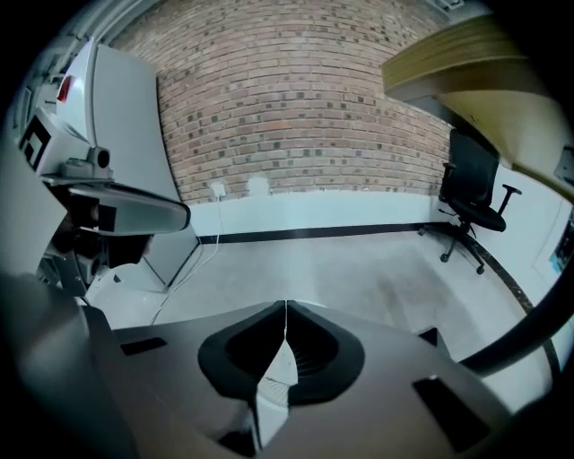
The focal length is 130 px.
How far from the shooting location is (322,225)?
102.5cm

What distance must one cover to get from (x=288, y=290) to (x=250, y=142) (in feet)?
2.968

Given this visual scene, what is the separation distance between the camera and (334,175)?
85.4 centimetres

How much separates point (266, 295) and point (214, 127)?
1060mm

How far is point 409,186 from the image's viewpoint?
33.64 inches

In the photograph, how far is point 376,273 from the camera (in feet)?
2.346

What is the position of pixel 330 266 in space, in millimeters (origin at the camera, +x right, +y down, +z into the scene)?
(272, 198, 807)

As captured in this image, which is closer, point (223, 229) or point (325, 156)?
point (325, 156)

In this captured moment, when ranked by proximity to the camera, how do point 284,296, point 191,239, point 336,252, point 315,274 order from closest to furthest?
point 284,296 < point 315,274 < point 336,252 < point 191,239

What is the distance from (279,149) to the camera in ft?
2.515

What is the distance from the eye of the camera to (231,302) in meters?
0.639

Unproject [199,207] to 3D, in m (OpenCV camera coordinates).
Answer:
(-0.697, -0.219, 0.968)

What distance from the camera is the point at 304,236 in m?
1.065

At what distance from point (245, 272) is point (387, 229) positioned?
3.898 ft

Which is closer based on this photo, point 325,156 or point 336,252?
point 325,156

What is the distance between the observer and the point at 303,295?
659 millimetres

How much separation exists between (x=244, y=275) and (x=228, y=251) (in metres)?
0.307
